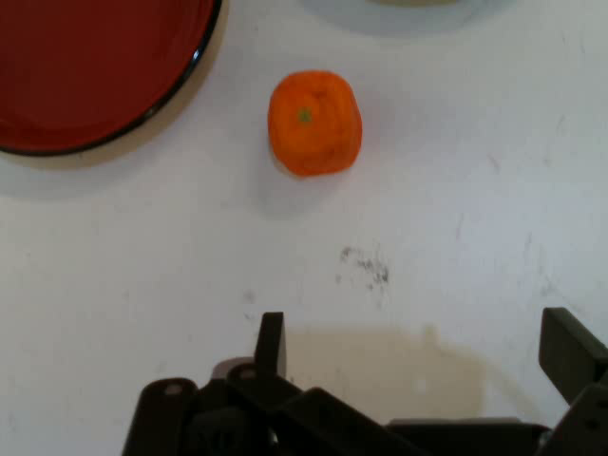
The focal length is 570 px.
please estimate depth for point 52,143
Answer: 0.399 m
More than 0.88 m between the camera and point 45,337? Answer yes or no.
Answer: no
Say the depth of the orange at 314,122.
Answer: 0.343 m
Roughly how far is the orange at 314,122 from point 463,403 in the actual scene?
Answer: 0.196 m
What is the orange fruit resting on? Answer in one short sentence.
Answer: The orange fruit is resting on a white, scuffed surface.
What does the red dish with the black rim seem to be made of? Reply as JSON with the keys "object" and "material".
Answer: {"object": "red dish with black rim", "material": "glazed ceramic or enamelled metal"}
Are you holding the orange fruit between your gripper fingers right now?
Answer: No, the orange fruit is not between your gripper fingers.
